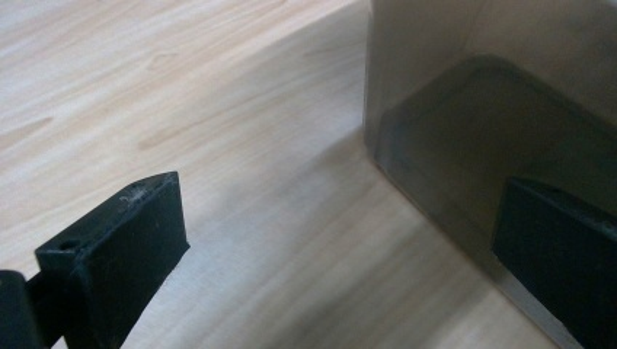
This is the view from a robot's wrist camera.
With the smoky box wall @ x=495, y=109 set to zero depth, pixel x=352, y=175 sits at 8 centimeters.
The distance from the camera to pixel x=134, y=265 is 7 centimeters.
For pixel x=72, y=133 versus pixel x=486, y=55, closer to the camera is pixel x=486, y=55.
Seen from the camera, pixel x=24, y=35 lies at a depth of 23 centimeters.
